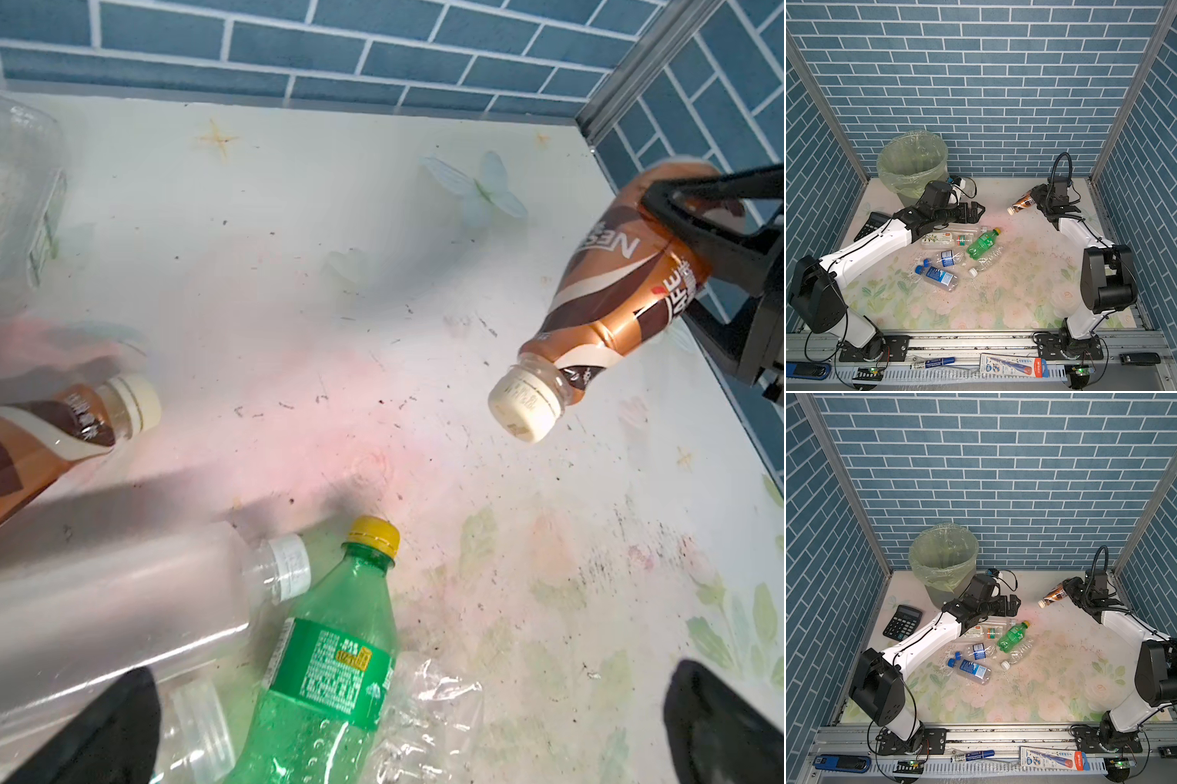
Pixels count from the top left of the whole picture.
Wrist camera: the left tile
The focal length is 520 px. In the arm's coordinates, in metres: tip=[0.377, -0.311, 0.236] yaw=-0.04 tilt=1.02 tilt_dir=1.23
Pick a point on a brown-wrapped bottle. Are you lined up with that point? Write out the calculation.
Brown-wrapped bottle: at (602, 313)
Where the gripper would land if it went straight down: (217, 684)
Offset right in the image ≈ 0.119 m
Offset up in the image ≈ 0.138 m
Image right, in the arm's axes = (cos(yaw), sin(yaw)) = (cos(-0.04), sin(-0.04)) = (0.999, -0.040)
Image up, in the arm's axes = (-sin(yaw), cos(yaw)) = (0.040, 0.999)
Move = offset right × image right + offset up × image up = 0.119 × (0.999, -0.040) + 0.138 × (0.040, 0.999) = (0.124, 0.133) m
Goal = tip + move = (0.377, -0.311) + (0.124, 0.133) = (0.501, -0.178) m
Distance to move = √(0.124² + 0.133²) = 0.182 m
Lined up (within 0.02 m)? 0.182 ≥ 0.02, so no
